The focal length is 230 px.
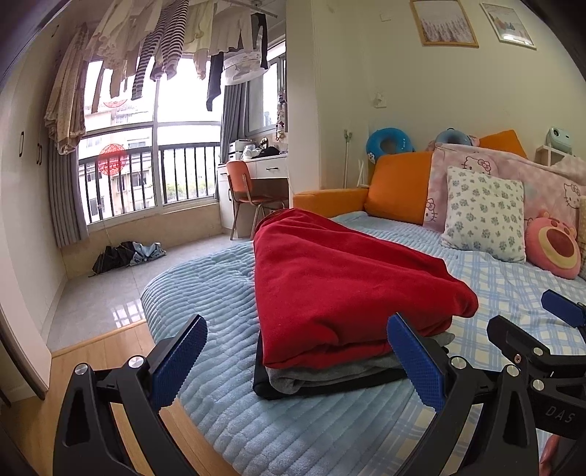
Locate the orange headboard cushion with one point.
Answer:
(399, 190)

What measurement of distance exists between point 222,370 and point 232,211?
84.14 inches

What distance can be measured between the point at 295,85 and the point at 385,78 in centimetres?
65.2

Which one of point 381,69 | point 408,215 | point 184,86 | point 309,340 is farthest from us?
point 184,86

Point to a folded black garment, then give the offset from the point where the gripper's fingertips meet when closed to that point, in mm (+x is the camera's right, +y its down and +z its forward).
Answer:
(278, 390), offset (-18, 107, 71)

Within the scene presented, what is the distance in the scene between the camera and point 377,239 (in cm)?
32.9

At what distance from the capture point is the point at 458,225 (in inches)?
26.83

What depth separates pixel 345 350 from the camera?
197 mm

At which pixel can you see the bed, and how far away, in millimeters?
(226, 286), 479 millimeters

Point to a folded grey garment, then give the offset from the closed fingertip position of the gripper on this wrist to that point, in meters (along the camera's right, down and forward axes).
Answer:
(330, 375), offset (0.035, 0.090, 0.074)

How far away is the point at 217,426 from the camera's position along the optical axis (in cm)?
19.0

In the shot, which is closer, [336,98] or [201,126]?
[336,98]

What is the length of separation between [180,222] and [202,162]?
0.75 m

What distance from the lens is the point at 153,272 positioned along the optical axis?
4.965 feet

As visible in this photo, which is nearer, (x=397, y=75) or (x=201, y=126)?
(x=397, y=75)

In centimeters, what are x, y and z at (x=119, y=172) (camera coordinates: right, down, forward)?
(-172.9, -78.5, 162.1)

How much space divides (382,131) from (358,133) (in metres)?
0.19

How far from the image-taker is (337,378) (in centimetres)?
22.2

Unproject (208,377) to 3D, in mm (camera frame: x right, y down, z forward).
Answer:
(-117, 169, 257)

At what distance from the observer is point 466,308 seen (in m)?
0.23

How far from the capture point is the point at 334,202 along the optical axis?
3.353ft
